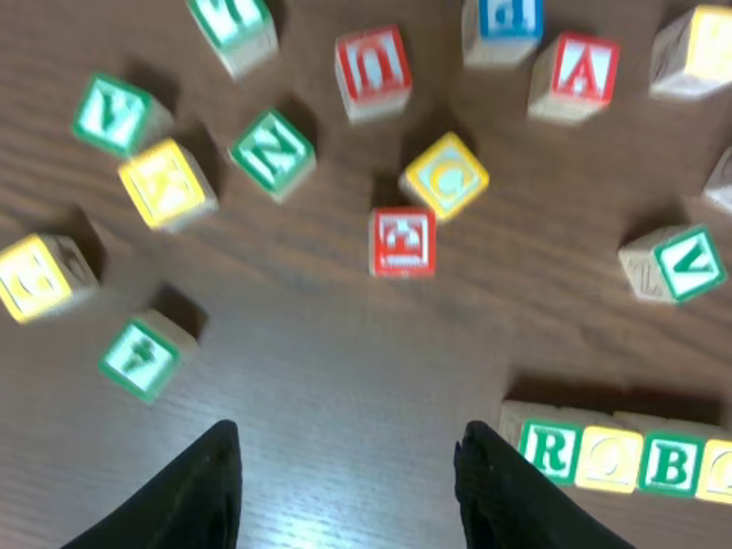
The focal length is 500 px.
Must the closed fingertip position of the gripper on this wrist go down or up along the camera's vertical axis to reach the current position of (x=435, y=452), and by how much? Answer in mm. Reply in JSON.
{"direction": "down", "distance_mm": 62}

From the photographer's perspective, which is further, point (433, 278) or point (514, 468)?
point (433, 278)

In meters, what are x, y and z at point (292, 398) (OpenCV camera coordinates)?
(-0.039, 0.066, 0.261)

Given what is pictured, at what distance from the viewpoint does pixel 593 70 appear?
236 mm

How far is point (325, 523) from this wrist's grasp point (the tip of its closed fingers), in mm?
198

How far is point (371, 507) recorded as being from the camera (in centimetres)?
26.6

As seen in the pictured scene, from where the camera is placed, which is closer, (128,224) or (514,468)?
(514,468)

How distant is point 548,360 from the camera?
0.270 metres

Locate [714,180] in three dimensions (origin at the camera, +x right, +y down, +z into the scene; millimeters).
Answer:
(184, -50, 268)

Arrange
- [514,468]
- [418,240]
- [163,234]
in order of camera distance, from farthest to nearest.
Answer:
[163,234] → [418,240] → [514,468]

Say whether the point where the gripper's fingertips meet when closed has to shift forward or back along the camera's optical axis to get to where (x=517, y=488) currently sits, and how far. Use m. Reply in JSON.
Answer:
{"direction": "back", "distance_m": 0.026}

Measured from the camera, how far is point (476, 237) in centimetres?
26.5

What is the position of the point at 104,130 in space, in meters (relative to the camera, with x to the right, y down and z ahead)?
(-0.120, -0.066, 0.220)

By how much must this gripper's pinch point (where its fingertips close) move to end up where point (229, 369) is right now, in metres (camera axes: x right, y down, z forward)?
(-0.067, 0.016, 0.163)

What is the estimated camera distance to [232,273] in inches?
10.10

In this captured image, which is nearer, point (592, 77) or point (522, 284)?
point (592, 77)

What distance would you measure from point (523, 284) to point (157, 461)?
21.6 centimetres

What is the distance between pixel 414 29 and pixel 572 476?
238mm

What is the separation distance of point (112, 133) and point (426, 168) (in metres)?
0.145

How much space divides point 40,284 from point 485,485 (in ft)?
0.735

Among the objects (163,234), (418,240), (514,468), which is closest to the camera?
(514,468)

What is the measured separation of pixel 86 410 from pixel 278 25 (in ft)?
0.740

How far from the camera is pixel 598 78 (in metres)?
0.236

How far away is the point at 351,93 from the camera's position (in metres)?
0.228

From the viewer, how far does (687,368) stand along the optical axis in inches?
10.87

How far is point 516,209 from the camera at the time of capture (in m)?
0.266

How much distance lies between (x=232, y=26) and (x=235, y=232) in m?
0.097
